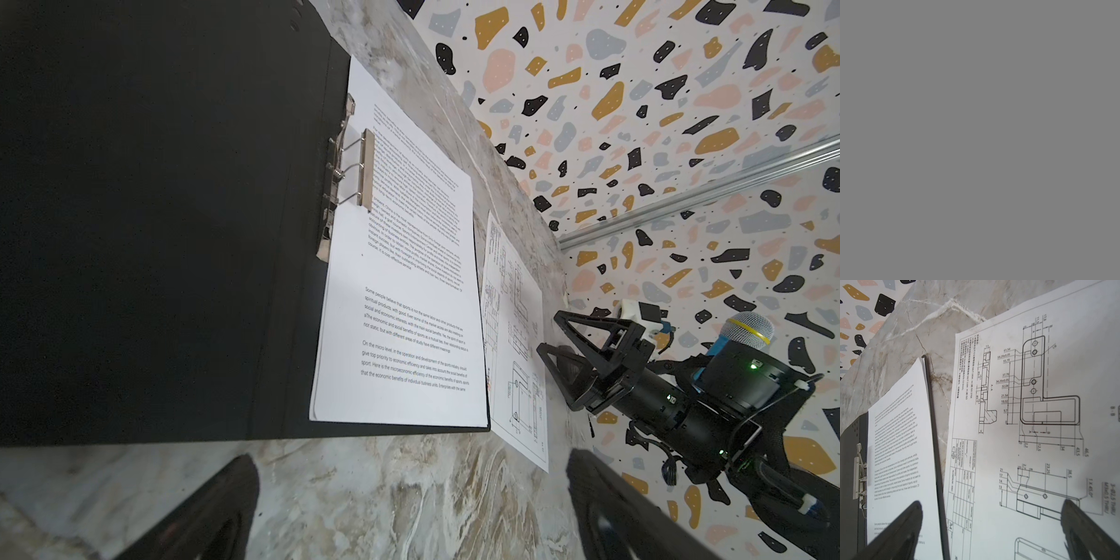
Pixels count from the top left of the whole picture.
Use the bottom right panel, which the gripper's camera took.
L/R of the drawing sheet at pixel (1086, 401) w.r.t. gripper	Right
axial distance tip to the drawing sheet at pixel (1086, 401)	1.6 in
